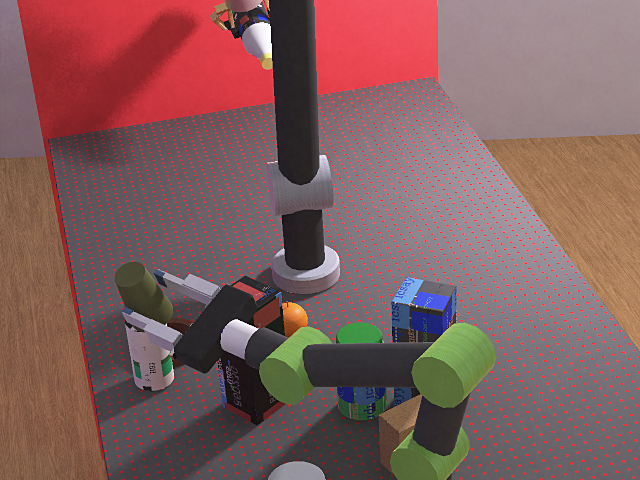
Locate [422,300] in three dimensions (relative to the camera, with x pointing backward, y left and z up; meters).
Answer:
(-1.955, -0.146, -0.086)

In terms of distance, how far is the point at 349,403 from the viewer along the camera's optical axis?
2024 mm

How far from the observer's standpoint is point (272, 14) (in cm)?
203.0

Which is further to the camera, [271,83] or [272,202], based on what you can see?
[271,83]

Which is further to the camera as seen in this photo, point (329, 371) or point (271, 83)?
point (271, 83)

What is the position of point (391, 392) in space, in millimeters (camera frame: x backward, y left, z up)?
(-2095, -109, -233)

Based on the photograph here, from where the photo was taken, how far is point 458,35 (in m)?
4.370

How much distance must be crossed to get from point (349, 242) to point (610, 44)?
220.1 cm

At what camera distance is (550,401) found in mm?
2057

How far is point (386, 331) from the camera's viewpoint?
7.306ft

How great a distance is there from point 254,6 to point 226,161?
1.118ft

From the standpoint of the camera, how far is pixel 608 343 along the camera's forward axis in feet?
7.114

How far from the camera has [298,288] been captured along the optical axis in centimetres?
231.7

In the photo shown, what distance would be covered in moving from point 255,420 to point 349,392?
5.89 inches

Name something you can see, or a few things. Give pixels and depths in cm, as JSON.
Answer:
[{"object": "cup", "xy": [142, 293], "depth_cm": 191.6}]

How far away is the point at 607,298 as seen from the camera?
377.7cm

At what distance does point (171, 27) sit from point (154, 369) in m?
0.939

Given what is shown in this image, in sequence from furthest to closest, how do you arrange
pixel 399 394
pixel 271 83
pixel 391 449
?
pixel 271 83 > pixel 399 394 > pixel 391 449
